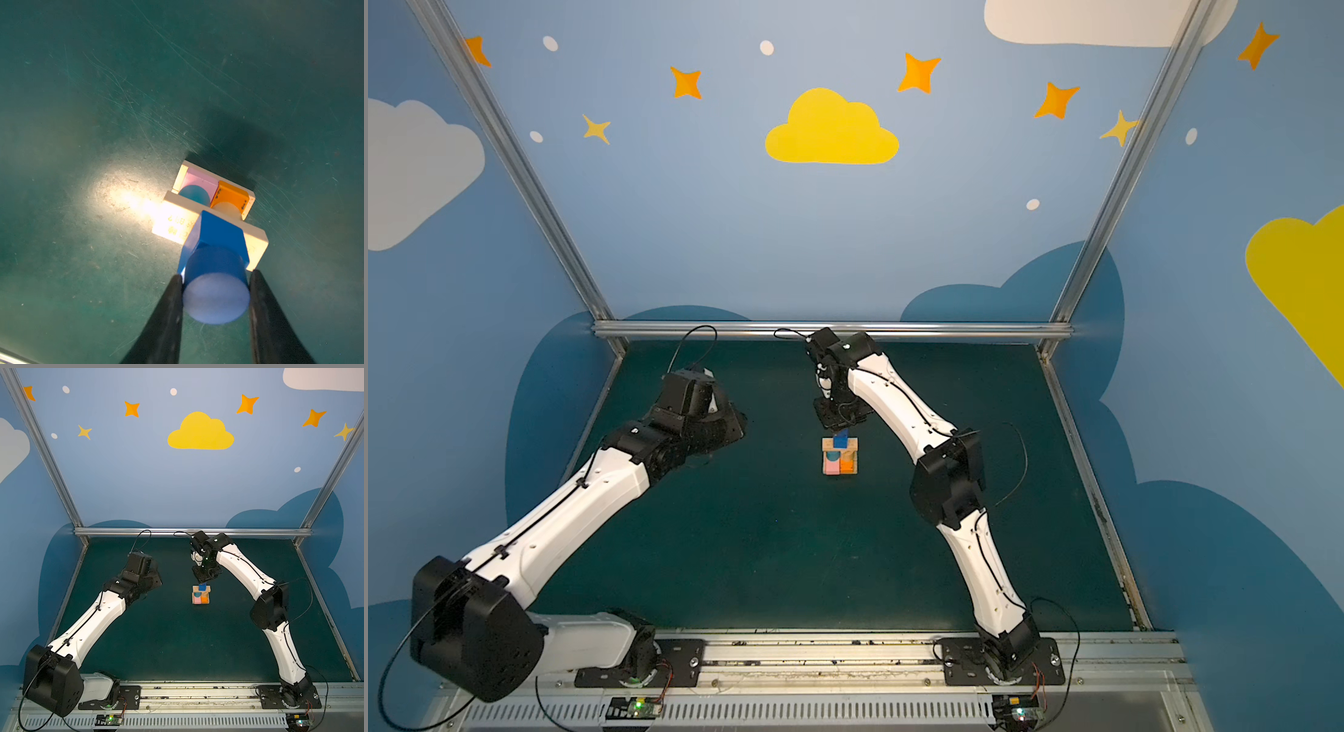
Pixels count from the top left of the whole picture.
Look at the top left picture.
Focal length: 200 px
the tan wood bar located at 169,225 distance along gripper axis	3.8 cm.
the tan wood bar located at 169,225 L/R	Left.
